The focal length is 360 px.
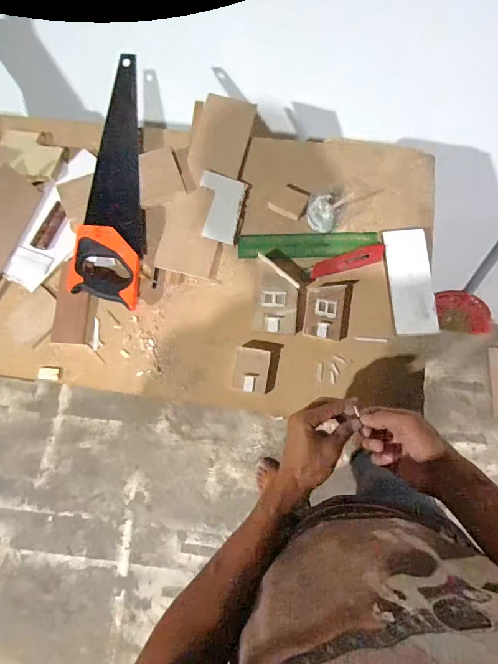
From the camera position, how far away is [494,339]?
55.21 inches

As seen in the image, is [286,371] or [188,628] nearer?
[188,628]

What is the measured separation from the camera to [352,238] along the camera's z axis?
0.672m

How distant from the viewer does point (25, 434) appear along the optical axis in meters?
1.362

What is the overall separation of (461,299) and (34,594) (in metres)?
1.915

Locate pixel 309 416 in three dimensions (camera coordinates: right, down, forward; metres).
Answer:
(0.076, 0.106, 0.455)

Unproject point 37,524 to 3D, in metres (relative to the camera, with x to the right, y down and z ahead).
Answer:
(-0.796, 0.721, 1.363)

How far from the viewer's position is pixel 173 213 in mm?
670

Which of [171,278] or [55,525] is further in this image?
[55,525]

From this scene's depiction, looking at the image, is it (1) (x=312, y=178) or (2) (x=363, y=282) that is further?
(1) (x=312, y=178)

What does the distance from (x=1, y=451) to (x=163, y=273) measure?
1.162m

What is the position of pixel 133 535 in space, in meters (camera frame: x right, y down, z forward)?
(-0.415, 0.734, 1.305)

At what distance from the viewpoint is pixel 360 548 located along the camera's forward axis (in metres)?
0.338

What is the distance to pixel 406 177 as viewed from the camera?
69.5 cm

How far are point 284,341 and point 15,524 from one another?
1.354 meters

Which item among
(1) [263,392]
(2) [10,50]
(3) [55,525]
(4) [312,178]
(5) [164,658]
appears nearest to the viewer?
(5) [164,658]

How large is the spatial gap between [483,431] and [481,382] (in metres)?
0.182

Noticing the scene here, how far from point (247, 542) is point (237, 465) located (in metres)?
0.988

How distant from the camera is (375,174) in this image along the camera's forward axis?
700 mm

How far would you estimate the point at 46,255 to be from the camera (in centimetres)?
65.2

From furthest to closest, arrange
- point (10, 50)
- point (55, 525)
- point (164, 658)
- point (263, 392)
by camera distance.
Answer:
point (55, 525), point (10, 50), point (263, 392), point (164, 658)

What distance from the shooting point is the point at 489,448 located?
1.314 metres

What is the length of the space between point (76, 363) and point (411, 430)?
20.92 inches
